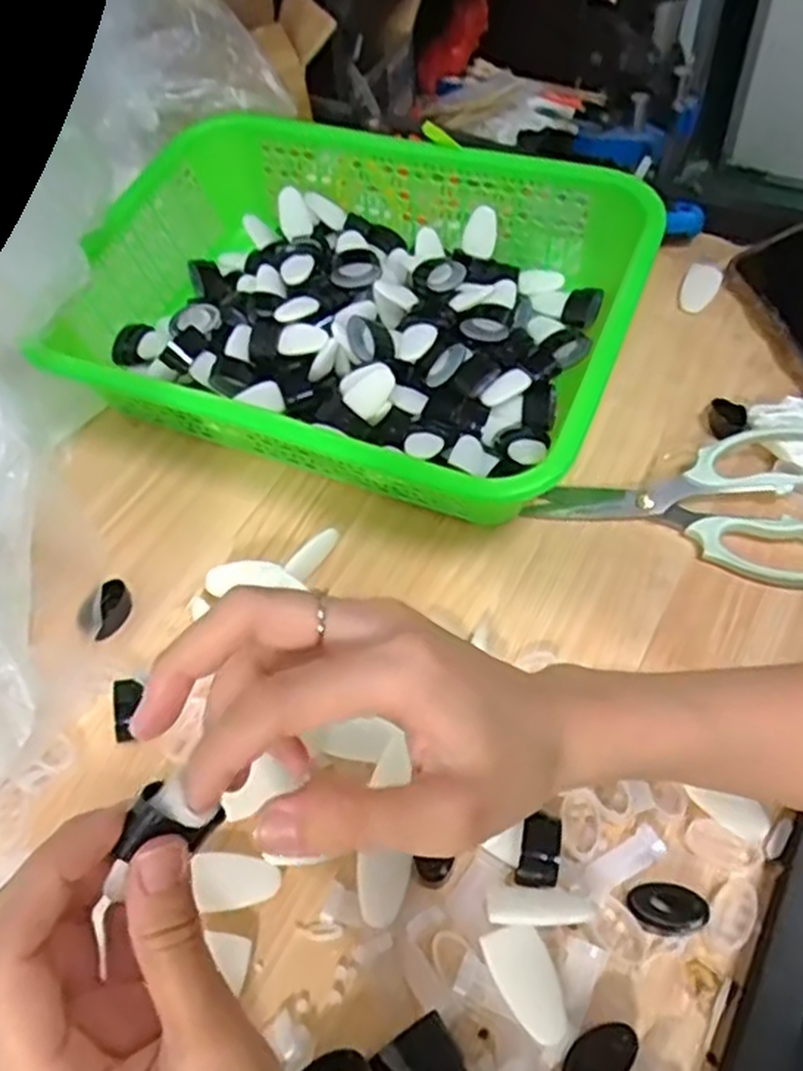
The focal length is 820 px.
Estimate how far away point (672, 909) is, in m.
0.341
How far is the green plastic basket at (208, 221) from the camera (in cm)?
54.4
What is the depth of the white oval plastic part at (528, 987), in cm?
33.9
